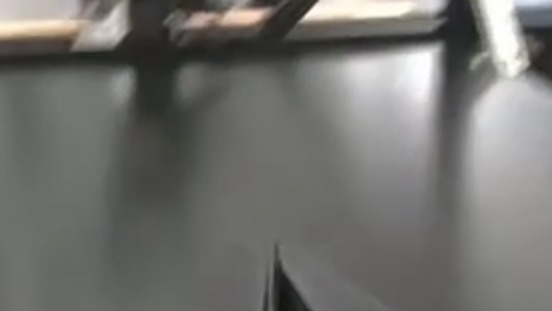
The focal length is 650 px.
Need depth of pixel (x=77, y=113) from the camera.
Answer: 57.6 cm.
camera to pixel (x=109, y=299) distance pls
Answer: 34.8 cm.
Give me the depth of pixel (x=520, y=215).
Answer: 43.4 cm.
